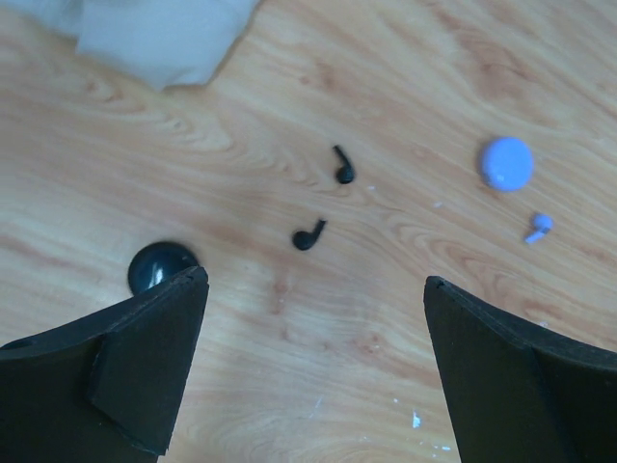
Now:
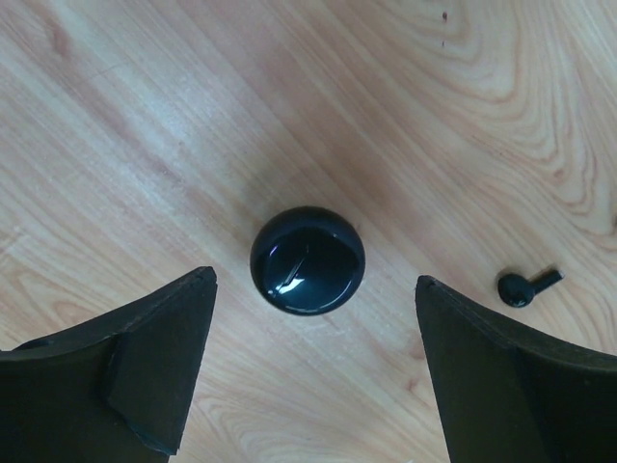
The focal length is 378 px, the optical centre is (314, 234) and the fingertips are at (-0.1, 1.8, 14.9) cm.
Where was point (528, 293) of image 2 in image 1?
[311, 239]
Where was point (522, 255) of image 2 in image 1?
[298, 220]
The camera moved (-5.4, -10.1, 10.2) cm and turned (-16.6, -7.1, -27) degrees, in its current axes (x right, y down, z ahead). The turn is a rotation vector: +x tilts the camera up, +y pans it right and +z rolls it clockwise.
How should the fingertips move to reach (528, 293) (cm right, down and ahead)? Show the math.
Same point in image 1: (311, 239)
Lens distortion: small
Corrected for the turn = (311, 239) rotated by (16.6, 7.1, 27) degrees = (382, 140)
Disparity in y = 140 - 293 = -153 px
Pixels from centre = 140 - 234 = -94 px
Depth = (focal length × move down - pixels from centre × move ahead) / disparity = (378 × (-10.1) - (-94) × 10.2) / (-153) = (-3817.8 - (-958.8)) / (-153) = -2859 / (-153) = 18.7 cm
Right of the camera = (x - centre x) × depth / focal length = (528 - 314) × 18.7 / 378 = 10.6 cm
Down from the camera = (y - centre y) × depth / focal length = (293 - 234) × 18.7 / 378 = 2.9 cm
From the fingertips = (right, down, depth) - fingertips = (10.6, 2.9, 18.7) - (-0.1, 1.8, 14.9) = (10.7, 1.1, 3.8) cm
Between the fingers? no
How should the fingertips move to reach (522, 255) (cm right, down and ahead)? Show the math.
Same point in image 1: (298, 220)
Lens distortion: small
Corrected for the turn = (298, 220) rotated by (16.6, 7.1, 27) degrees = (379, 115)
Disparity in x = 379 - 522 = -143 px
Pixels from centre = 379 - 314 = 65 px
Depth = (focal length × move right - pixels from centre × move ahead) / disparity = (378 × (-5.4) - 65 × 10.2) / (-143) = (-2041.2 - 663) / (-143) = -2704.2 / (-143) = 18.9 cm
Right of the camera = (x - centre x) × depth / focal length = (522 - 314) × 18.9 / 378 = 10.4 cm
Down from the camera = (y - centre y) × depth / focal length = (255 - 234) × 18.9 / 378 = 1.1 cm
From the fingertips = (right, down, depth) - fingertips = (10.4, 1.1, 18.9) - (-0.1, 1.8, 14.9) = (10.5, -0.7, 4.0) cm
Between the fingers? no
